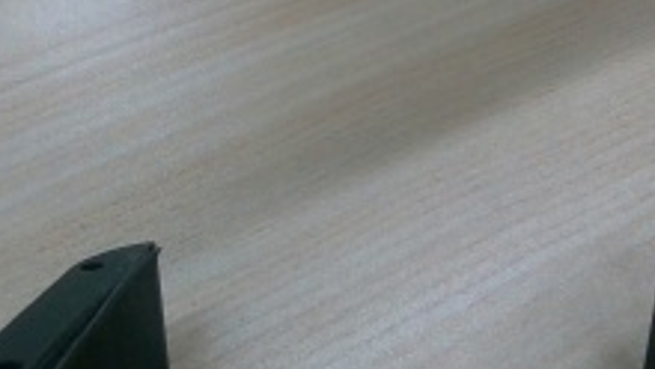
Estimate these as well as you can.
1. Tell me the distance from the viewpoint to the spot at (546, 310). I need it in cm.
Approximately 11.1 cm.
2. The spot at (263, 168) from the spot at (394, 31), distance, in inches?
My estimate is 1.8 in.
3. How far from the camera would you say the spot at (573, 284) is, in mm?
About 114 mm.
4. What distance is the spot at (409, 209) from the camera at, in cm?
Roughly 12.3 cm.
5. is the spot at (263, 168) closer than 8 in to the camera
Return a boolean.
true
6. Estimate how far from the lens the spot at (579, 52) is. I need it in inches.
5.6 in.
